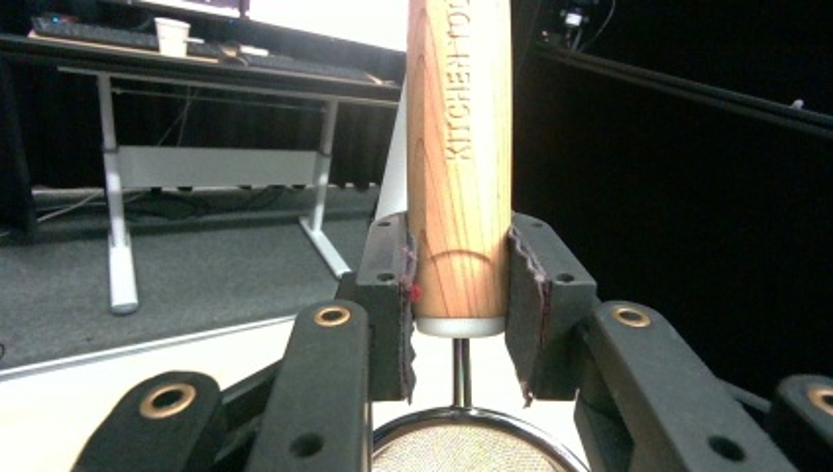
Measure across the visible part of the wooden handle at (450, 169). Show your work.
Actual size ≈ 2.4 cm
Opposite edges: (409, 169), (509, 169)
Size in the image = 509 - 409 = 100 px
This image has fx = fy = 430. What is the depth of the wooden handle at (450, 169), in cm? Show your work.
Depth = focal length × actual size / size in the image = 430 × 2.4 / 100 = 10.3 cm
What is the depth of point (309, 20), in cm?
144.0
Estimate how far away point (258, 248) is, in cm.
174.2
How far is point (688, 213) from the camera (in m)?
1.021
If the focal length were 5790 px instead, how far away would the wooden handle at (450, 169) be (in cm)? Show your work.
Depth = focal length × actual size / size in the image = 5790 × 2.4 / 100 = 139.0 cm
